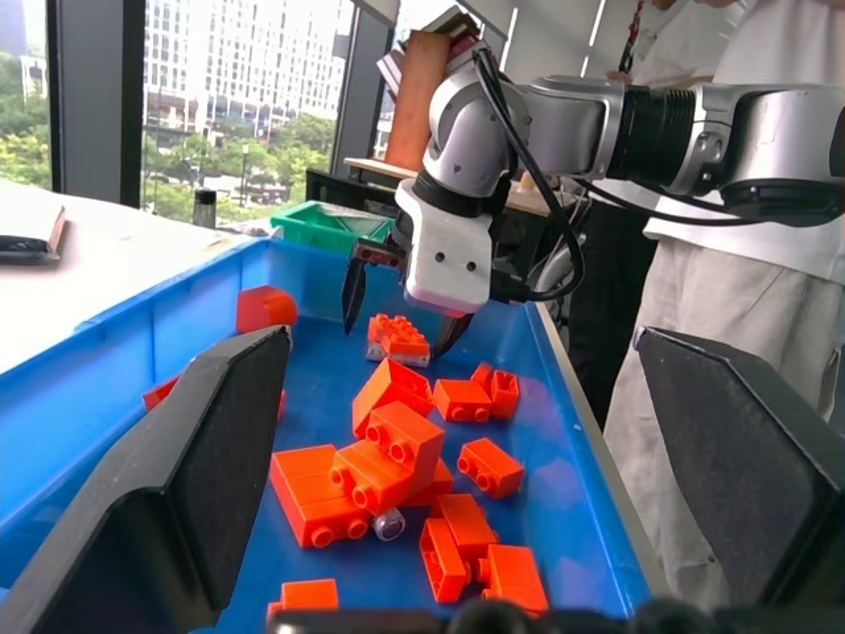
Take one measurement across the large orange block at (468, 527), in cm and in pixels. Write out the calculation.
Real size ≈ 3.3 cm
Edge pixels: (445, 495), (485, 552)
Apparent size = sqrt((485 - 445)^2 + (552 - 495)^2) = 70 px
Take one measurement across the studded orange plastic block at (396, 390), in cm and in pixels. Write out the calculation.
Real size ≈ 4.4 cm
Edge pixels: (352, 407), (427, 379)
Apparent size = sqrt((427 - 352)^2 + (407 - 379)^2) = 80 px
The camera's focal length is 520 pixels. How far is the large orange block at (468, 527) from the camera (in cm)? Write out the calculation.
Distance from the camera = focal length * real size / apparent size = 520 * 3.3 / 70 = 24.5 cm
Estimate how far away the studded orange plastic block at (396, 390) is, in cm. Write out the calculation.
Distance from the camera = focal length * real size / apparent size = 520 * 4.4 / 80 = 28.6 cm
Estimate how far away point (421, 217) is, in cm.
29.1
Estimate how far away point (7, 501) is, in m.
0.198
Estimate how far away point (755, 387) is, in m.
0.072
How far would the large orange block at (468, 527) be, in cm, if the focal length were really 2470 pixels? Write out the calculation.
Distance from the camera = focal length * real size / apparent size = 2470 * 3.3 / 70 = 116.4 cm
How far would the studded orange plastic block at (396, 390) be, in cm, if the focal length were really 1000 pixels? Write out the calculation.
Distance from the camera = focal length * real size / apparent size = 1000 * 4.4 / 80 = 55.0 cm
